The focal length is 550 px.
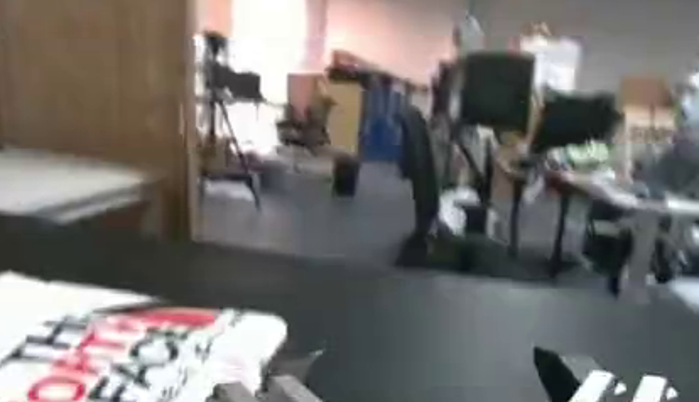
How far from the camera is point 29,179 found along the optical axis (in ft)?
4.215

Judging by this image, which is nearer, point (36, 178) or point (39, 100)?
point (36, 178)

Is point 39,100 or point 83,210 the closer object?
point 83,210

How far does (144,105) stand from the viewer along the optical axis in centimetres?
162.7

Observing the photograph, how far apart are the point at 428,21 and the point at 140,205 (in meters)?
5.910

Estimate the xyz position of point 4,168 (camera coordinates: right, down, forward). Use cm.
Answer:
(-81.4, -7.6, 139.5)

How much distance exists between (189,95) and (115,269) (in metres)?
0.963

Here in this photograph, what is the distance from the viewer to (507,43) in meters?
6.565

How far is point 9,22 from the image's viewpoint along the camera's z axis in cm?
168.0

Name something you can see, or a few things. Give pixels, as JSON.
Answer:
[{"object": "T-shirt", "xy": [49, 367]}]

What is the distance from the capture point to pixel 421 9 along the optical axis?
6673mm

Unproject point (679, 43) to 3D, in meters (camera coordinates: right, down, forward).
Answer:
(3.840, -1.842, 6.089)

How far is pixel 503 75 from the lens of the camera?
2471 millimetres

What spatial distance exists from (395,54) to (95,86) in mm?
5515

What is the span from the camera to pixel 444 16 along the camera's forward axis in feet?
21.706

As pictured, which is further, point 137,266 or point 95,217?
point 95,217

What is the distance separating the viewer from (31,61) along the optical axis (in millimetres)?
1681

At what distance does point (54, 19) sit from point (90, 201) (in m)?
0.759
